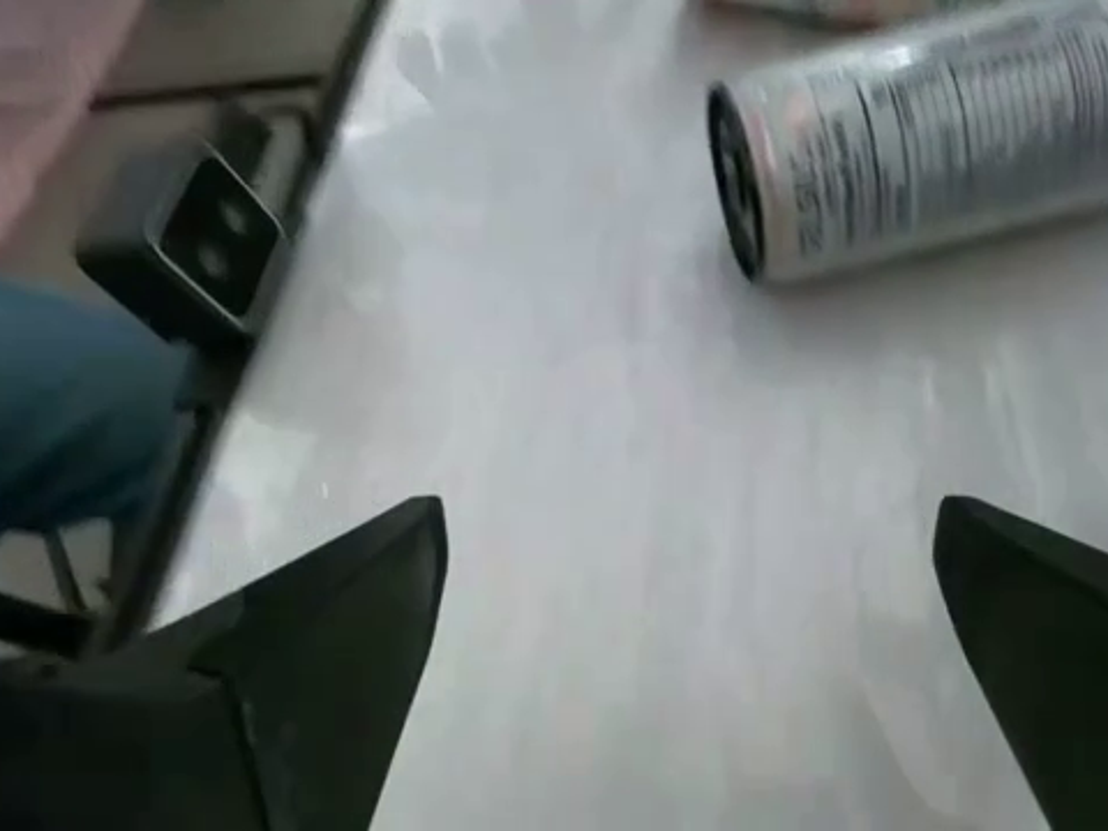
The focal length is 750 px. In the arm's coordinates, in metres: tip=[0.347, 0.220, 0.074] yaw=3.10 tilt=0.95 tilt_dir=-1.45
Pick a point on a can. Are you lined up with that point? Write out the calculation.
Can: at (1007, 116)
Where the gripper would land if it went straight down: (742, 669)
Error right in the image ≈ 0.074 m
Error up in the image ≈ 0.108 m
Image right, in the arm's axes = (cos(yaw), sin(yaw)) = (cos(3.10), sin(3.10)) = (-0.999, 0.042)
Image up, in the arm's axes = (-sin(yaw), cos(yaw)) = (-0.042, -0.999)
Move = error right × image right + error up × image up = 0.074 × (-0.999, 0.042) + 0.108 × (-0.042, -0.999) = (-0.078, -0.105) m
Goal = tip + move = (0.347, 0.220) + (-0.078, -0.105) = (0.269, 0.115) m
Distance to move = √((-0.078)² + (-0.105)²) = 0.131 m
Lined up (within 0.02 m)? 0.131 ≥ 0.02, so no
